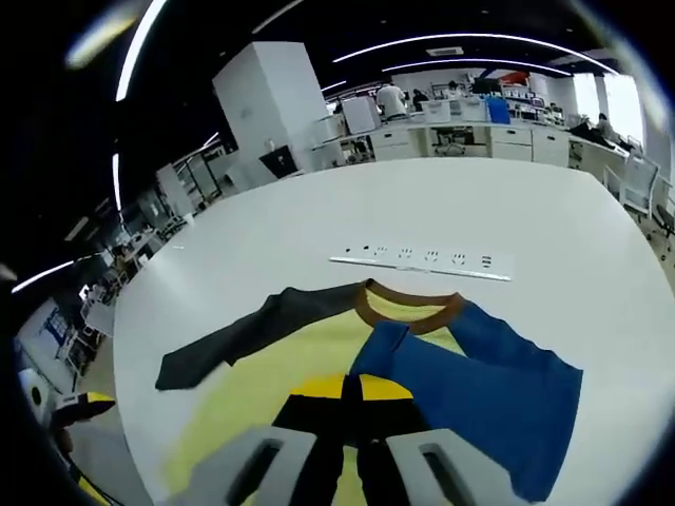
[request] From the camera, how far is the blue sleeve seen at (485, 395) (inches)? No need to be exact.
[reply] 6
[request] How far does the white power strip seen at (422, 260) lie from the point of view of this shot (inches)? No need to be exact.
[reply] 13
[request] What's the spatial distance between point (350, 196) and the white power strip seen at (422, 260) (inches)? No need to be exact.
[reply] 14
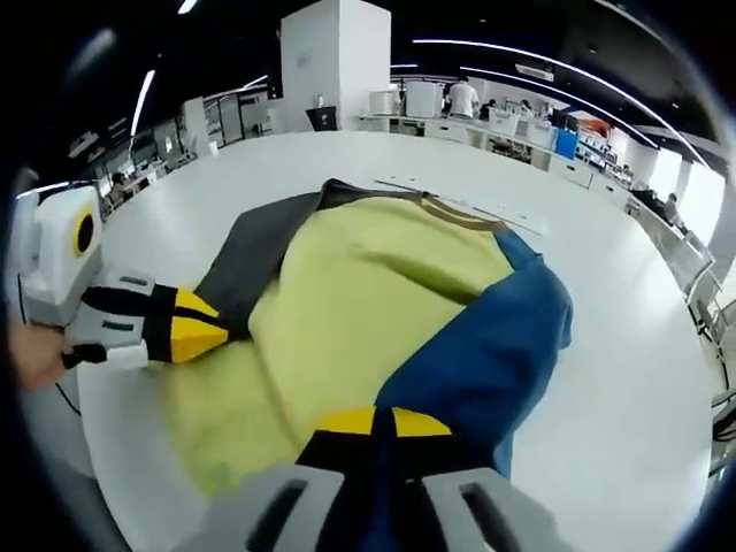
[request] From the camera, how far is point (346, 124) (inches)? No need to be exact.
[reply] 85
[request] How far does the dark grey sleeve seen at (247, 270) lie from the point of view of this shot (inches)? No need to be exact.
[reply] 8
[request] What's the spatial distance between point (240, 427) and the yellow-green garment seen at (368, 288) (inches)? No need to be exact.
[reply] 6
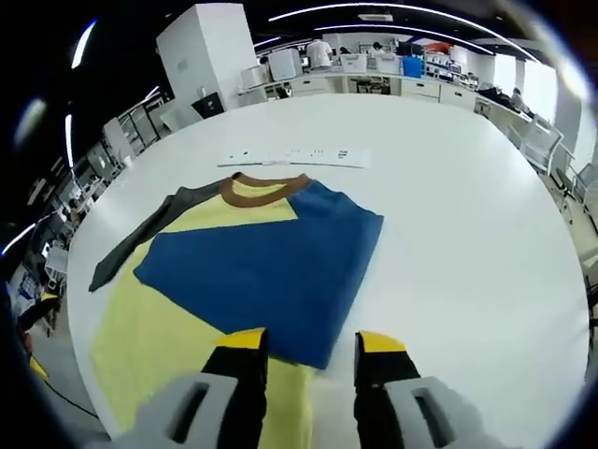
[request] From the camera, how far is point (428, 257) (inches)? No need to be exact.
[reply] 6
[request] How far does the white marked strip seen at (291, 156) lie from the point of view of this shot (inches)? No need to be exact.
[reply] 12
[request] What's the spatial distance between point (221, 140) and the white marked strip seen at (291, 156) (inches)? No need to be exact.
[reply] 12
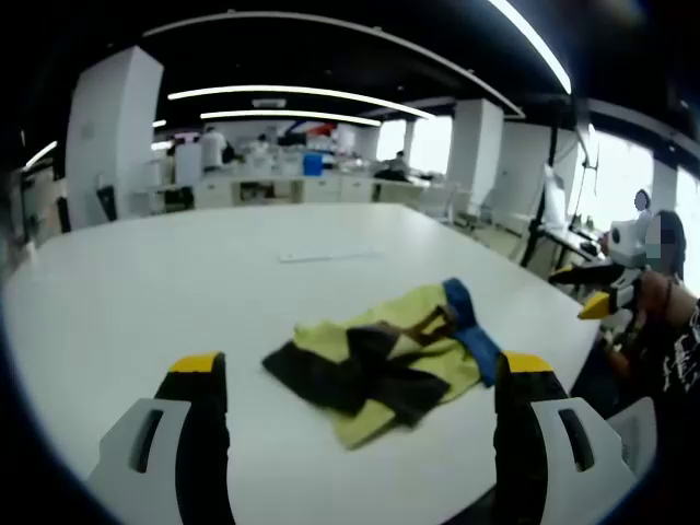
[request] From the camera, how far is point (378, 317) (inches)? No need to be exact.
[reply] 15
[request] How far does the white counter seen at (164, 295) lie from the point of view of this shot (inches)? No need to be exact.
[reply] 14
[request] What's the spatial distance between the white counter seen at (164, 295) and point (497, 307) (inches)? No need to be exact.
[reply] 28
